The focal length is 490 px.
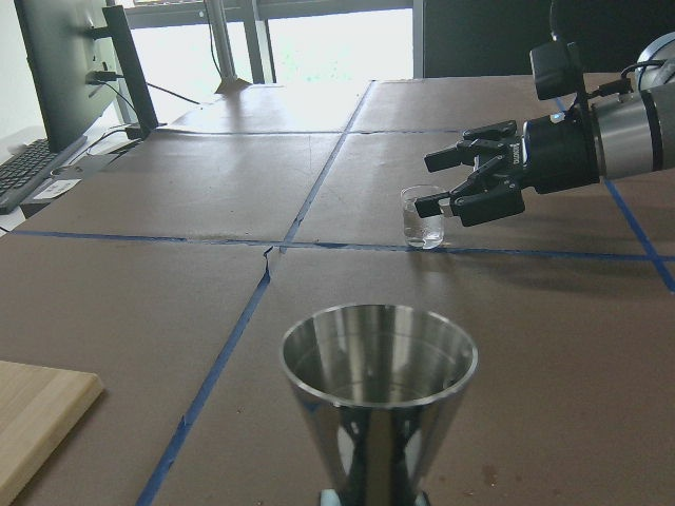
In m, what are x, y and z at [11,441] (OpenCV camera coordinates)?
(-0.233, 0.132, 0.347)

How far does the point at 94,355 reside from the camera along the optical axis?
0.45 metres

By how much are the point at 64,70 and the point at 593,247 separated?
0.88 meters

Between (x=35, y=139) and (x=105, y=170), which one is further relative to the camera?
(x=35, y=139)

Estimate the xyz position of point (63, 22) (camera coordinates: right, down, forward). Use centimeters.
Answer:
(-47.9, -40.8, 85.2)

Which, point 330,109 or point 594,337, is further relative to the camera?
point 330,109

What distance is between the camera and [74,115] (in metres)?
0.89

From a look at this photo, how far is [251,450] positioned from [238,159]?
588 millimetres

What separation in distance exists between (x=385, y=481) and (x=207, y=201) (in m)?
0.60

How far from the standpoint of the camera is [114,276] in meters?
0.56

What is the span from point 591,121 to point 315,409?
0.39 meters

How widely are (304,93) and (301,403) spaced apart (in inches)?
43.63

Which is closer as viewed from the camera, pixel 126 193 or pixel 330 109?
pixel 126 193

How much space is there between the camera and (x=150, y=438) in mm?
364

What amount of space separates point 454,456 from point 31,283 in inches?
19.52

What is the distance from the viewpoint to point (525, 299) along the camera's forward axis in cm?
46.4

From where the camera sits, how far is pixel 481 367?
1.300ft

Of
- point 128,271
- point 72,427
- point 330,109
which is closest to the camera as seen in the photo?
point 72,427

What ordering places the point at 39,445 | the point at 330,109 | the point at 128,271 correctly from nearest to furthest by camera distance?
the point at 39,445
the point at 128,271
the point at 330,109

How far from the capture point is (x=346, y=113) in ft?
3.33

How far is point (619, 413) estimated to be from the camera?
1.142 ft

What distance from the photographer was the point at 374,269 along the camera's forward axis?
1.731 feet

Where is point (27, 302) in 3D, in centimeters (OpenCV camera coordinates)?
(-33.3, 5.0, 52.5)
